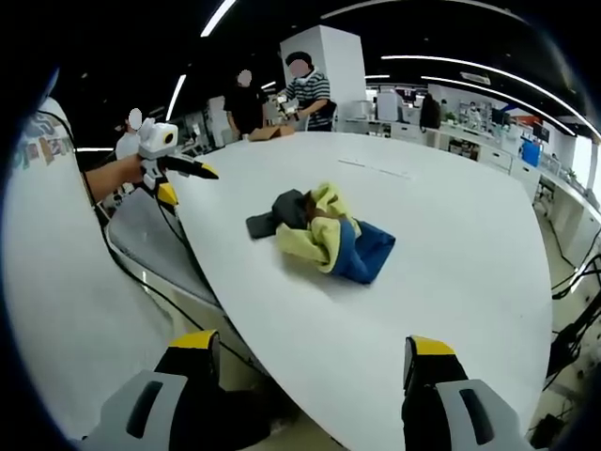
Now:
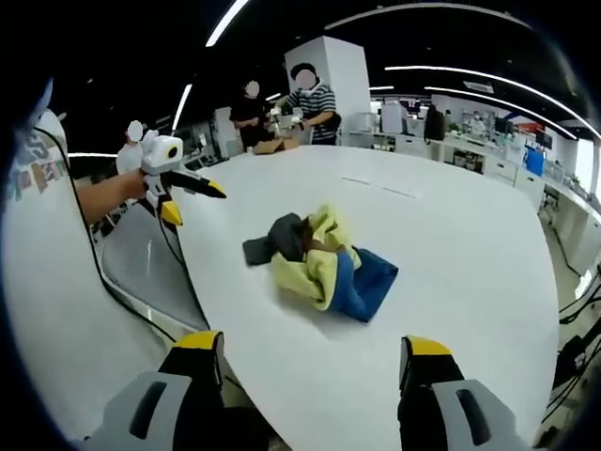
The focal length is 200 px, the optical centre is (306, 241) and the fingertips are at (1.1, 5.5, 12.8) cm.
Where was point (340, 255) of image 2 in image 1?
[342, 222]
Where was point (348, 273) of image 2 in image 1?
[350, 240]
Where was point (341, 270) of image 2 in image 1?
[343, 236]
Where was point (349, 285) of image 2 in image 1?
[352, 250]
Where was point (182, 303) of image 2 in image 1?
[188, 275]
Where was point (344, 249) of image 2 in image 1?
[345, 218]
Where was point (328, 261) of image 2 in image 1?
[331, 226]
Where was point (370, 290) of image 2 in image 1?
[371, 256]
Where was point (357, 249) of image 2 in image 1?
[357, 220]
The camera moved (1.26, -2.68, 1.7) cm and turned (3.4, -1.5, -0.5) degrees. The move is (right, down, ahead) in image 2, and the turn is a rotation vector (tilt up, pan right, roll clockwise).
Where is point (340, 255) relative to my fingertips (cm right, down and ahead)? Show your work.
In image 1: (342, 222)
Lens distortion: small
Without the rotation = (342, 222) rotated by (-3.4, 1.5, 0.5) degrees = (347, 234)
Disparity in y = 234 − 255 = -21 px
Pixels from centre = 234 − 241 = -7 px
Depth = (focal length × move down − pixels from centre × move ahead) / disparity = (200 × (-2.68) − (-7) × 1.7) / (-21) = (-536 − (-11.9)) / (-21) = -524.1 / (-21) = 25.0 cm
Right of the camera = (x − centre x) × depth / focal length = (340 − 306) × 25.0 / 200 = 4.2 cm
Down from the camera = (y − centre y) × depth / focal length = (255 − 241) × 25.0 / 200 = 1.8 cm
Offset = (right, down, depth) − fingertips = (4.2, 1.8, 25.0) − (1.1, 5.5, 12.8) = (3.1, -3.7, 12.2) cm
Would the fingertips close on that exact spot? no
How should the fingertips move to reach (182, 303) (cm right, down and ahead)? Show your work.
In image 1: (188, 275)
Lens distortion: too large to triangulate
Depth ≈ 26.7 cm
Right of the camera ≈ -20.1 cm
Down from the camera ≈ 10.0 cm
Offset = (right, down, depth) − fingertips = (-20.1, 10.0, 26.7) − (1.1, 5.5, 12.8) = (-21.2, 4.5, 13.9) cm
Would the fingertips close on that exact spot? no
